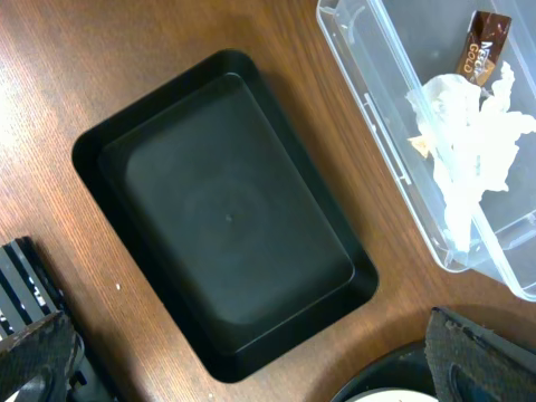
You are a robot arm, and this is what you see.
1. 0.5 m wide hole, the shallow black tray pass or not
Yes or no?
Yes
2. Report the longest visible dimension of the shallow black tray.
Somewhere around 0.28 m.
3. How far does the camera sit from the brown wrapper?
Estimated at 0.35 m.
